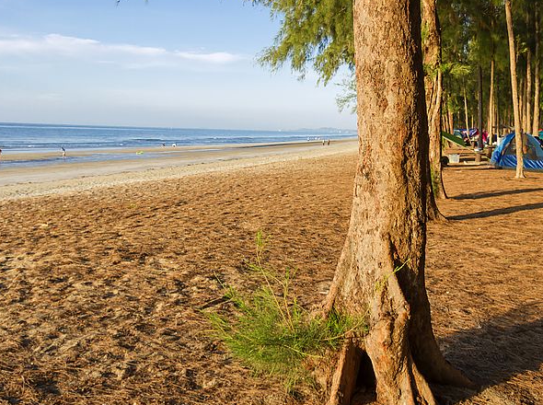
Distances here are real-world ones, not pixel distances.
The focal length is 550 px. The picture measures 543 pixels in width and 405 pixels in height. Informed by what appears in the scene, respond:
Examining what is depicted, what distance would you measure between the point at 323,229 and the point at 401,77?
17.6 ft

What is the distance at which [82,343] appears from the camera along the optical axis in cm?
382

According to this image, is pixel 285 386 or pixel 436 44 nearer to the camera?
pixel 285 386

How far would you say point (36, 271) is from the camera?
5.71 metres

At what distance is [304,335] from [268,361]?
25 cm

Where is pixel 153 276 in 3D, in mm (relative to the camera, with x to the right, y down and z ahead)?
(-1214, 759, 5580)

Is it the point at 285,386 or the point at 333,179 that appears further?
the point at 333,179

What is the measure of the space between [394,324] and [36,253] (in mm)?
4964

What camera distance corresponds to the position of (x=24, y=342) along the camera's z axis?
3.80 m

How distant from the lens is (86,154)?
38706 mm

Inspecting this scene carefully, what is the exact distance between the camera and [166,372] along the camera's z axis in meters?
3.40

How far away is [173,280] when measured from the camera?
215 inches

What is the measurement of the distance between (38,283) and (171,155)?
34.1m

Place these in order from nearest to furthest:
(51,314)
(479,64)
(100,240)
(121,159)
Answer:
(51,314)
(100,240)
(479,64)
(121,159)

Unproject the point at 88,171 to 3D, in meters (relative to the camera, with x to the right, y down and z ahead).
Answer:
(-8.14, -1.37, 23.93)

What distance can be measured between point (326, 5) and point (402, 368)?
964 centimetres

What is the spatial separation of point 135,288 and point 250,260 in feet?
5.01

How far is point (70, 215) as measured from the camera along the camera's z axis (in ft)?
30.9

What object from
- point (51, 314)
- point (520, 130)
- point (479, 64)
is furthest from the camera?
point (479, 64)

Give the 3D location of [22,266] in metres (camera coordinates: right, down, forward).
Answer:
(-2.74, 0.71, 5.90)

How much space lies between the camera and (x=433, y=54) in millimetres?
9157

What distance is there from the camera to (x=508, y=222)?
28.9 feet

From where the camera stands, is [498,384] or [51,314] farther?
[51,314]
